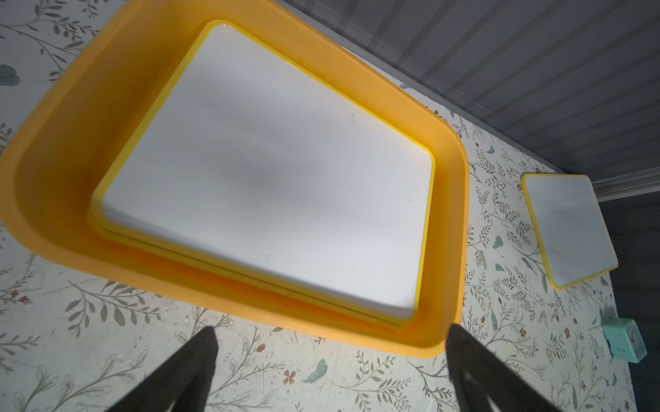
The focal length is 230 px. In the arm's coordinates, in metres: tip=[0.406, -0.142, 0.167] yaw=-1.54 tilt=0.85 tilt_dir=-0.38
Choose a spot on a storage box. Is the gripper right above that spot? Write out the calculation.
Storage box: at (64, 150)
Where the gripper would land: (284, 313)
Error right in the picture ≈ -0.143 m
Error up in the picture ≈ 0.095 m
Picture right, in the arm's axes = (cos(yaw), sin(yaw)) = (cos(-1.54), sin(-1.54)) = (0.031, -1.000)
Picture up, in the arm's axes = (-sin(yaw), cos(yaw)) = (1.000, 0.031)
Move = error right · picture right + error up · picture up = -0.143 · (0.031, -1.000) + 0.095 · (1.000, 0.031) = (0.091, 0.146) m
Target = tip + move = (0.406, -0.142) + (0.091, 0.146) = (0.497, 0.004) m
Length of the move = √(0.091² + 0.146²) = 0.172 m
Lined up (within 0.02 m)? 0.172 ≥ 0.02, so no
